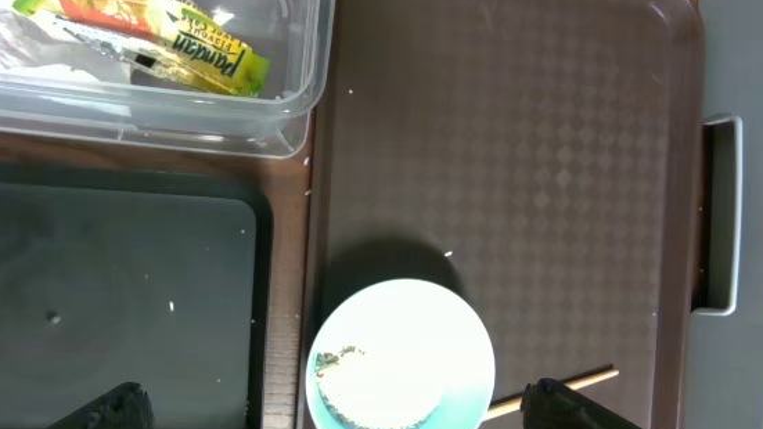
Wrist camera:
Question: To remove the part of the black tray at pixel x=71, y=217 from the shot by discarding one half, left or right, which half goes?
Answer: left

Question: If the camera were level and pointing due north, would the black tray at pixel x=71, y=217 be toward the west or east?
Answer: west

